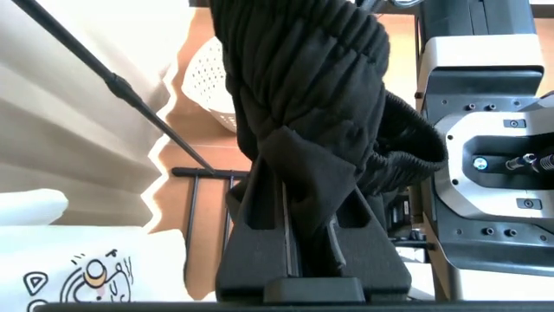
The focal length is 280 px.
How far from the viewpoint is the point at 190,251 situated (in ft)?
3.92

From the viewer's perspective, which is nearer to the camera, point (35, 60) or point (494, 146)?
point (494, 146)

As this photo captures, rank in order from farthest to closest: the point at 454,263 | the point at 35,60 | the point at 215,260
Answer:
the point at 215,260 → the point at 35,60 → the point at 454,263

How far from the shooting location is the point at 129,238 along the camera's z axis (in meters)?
0.65

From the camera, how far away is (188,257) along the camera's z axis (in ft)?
3.89

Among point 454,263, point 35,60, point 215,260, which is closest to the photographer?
point 454,263

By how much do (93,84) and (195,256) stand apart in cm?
76.0

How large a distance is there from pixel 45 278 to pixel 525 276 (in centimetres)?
64.1

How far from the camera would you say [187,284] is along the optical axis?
3.797 feet

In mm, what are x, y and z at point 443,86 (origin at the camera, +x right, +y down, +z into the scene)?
(247, -102, 414)

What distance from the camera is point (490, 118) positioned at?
0.38 m

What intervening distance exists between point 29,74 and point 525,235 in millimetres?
914

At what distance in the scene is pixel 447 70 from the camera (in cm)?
40.5

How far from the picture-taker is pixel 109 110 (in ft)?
2.89

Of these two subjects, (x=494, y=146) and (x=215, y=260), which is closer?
(x=494, y=146)

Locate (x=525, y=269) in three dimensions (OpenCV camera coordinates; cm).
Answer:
(29.1, 13.3, 32.8)

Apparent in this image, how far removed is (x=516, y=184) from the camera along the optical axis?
14.40 inches

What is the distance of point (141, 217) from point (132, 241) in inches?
19.48

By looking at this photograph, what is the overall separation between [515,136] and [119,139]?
3.354ft

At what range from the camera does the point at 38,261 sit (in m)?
0.43

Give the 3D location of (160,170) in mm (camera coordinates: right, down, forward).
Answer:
(-517, 66, 1263)

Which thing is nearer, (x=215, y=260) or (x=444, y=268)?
(x=444, y=268)

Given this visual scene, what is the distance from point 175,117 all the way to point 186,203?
1.362 feet
